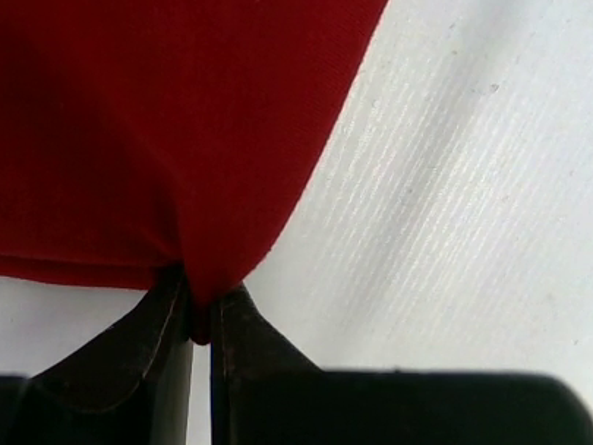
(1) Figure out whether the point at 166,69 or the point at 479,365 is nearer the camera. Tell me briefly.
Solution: Going with the point at 166,69.
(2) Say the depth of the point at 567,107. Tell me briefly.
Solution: Approximately 18 cm.
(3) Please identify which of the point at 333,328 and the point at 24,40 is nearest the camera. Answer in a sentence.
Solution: The point at 24,40 is closer to the camera.
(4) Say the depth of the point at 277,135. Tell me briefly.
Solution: Approximately 14 cm.
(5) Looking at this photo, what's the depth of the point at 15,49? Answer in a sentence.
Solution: I'd say 11 cm.
